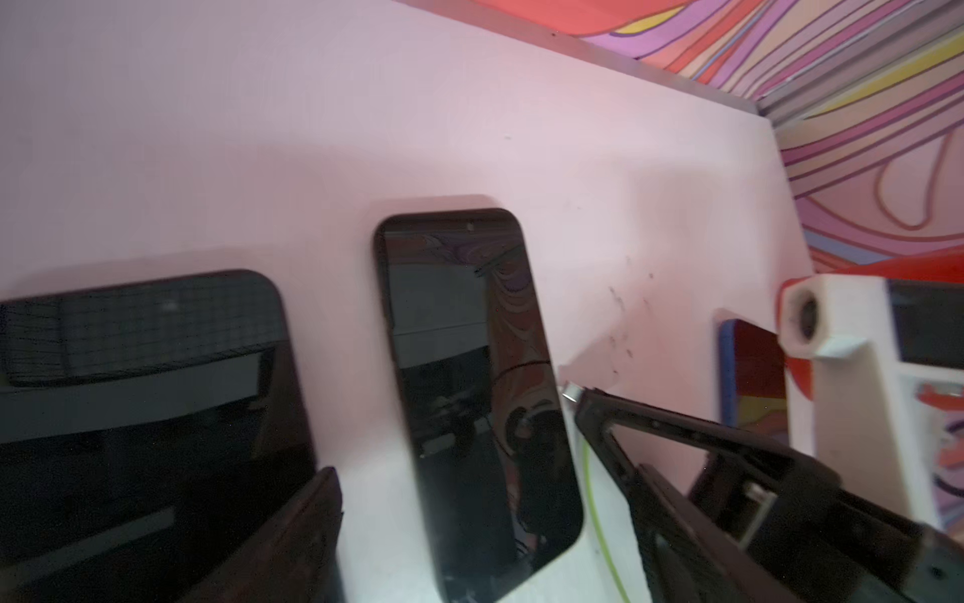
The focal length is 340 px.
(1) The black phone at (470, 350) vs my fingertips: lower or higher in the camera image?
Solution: higher
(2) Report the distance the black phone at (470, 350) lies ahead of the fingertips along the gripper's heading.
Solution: 5.5 centimetres
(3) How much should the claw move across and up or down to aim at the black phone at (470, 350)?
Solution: 0.6 centimetres left, 0.5 centimetres up
